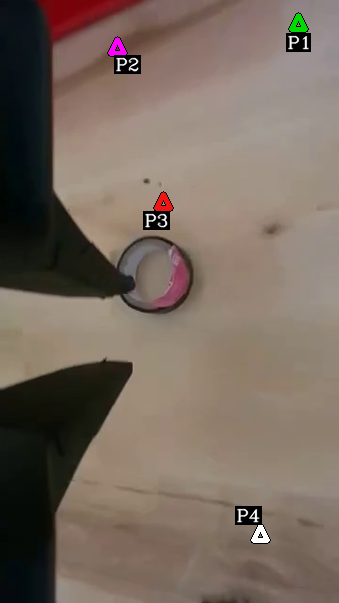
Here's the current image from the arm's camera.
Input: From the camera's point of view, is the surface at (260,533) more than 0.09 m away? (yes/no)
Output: Yes
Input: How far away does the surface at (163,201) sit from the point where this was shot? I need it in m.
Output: 0.184 m
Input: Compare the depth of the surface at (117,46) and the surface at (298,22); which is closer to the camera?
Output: The surface at (298,22)
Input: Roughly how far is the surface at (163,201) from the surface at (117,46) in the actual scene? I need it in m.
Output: 0.120 m
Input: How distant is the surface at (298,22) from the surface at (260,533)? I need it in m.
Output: 0.263 m
